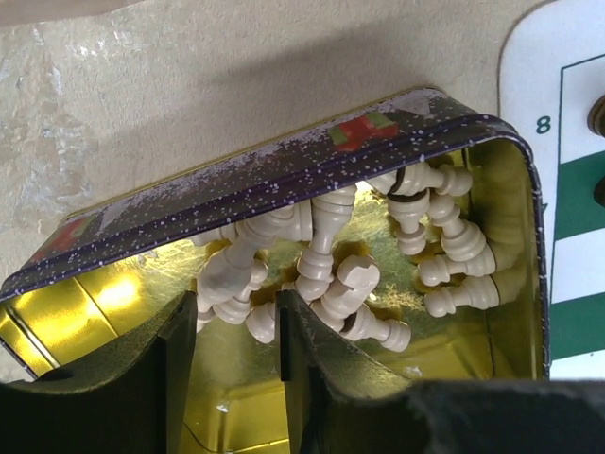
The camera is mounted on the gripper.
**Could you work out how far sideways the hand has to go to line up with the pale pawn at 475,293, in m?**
My estimate is 0.096 m right.

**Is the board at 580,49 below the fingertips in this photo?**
No.

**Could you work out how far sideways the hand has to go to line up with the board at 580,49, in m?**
My estimate is 0.115 m right.

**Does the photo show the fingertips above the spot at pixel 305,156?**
No.

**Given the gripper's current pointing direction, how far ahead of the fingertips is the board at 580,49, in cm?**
5.5 cm ahead.

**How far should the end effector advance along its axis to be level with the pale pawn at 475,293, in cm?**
Looks like 1.2 cm.

